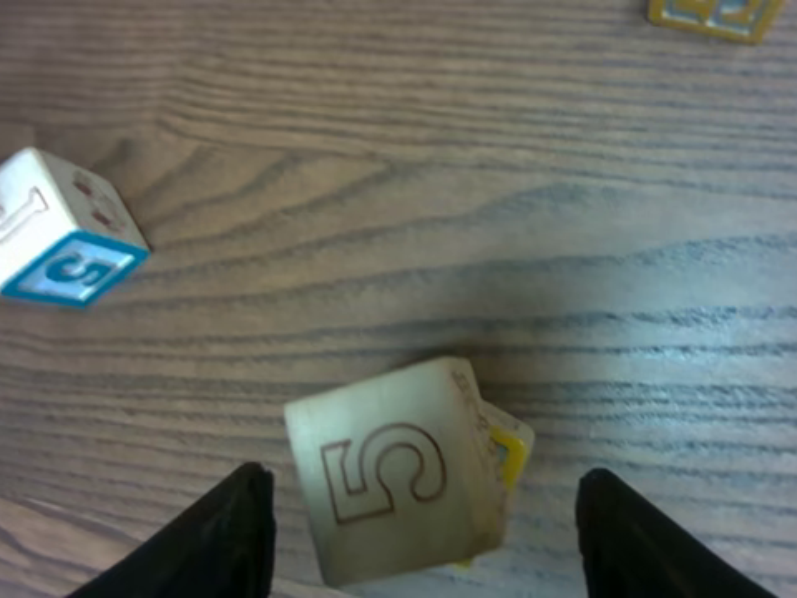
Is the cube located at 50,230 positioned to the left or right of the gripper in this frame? left
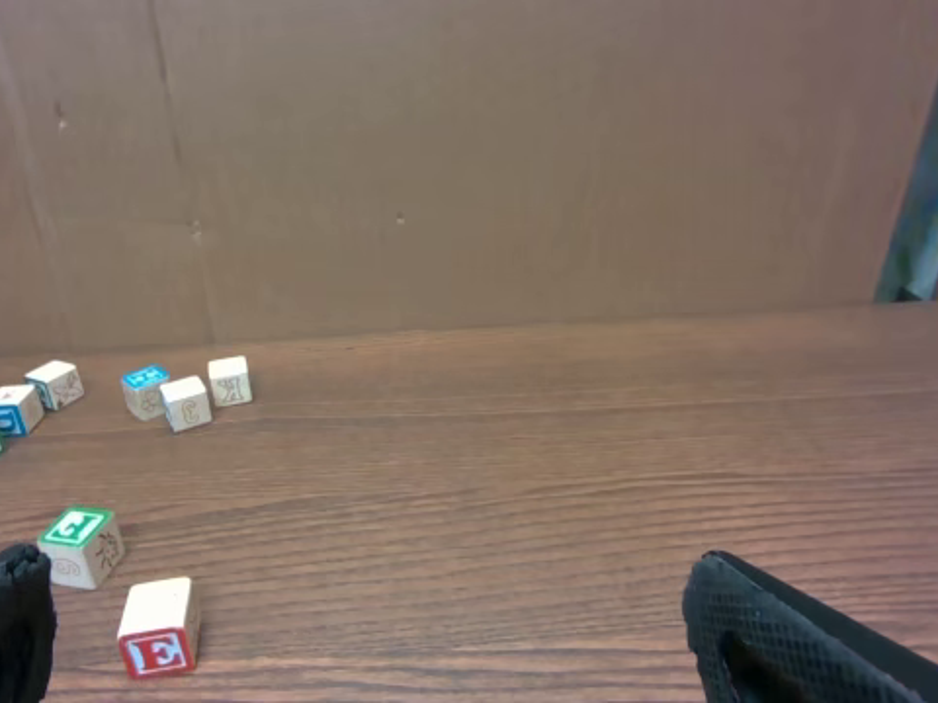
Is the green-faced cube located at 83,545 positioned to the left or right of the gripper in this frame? left
